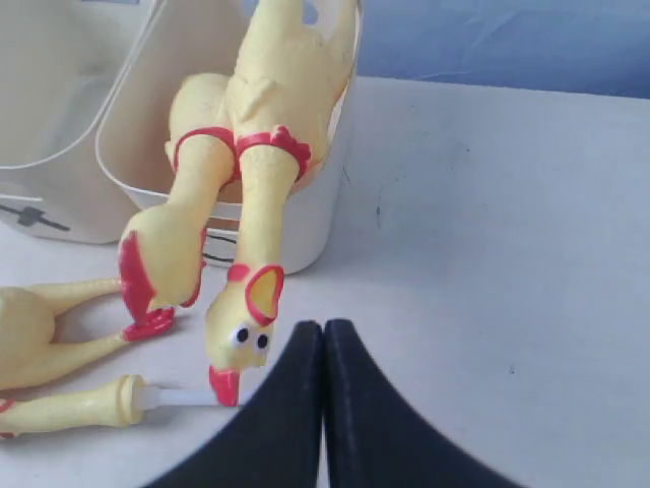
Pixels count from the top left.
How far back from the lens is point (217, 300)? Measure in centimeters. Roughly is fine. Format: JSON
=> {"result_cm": 27}
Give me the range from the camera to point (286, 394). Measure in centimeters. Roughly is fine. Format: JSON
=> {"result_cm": 8}
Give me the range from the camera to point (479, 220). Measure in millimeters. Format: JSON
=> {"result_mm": 486}
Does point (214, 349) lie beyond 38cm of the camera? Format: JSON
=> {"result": false}
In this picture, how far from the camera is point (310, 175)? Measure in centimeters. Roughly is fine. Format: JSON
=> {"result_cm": 35}
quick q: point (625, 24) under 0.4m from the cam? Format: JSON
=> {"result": false}
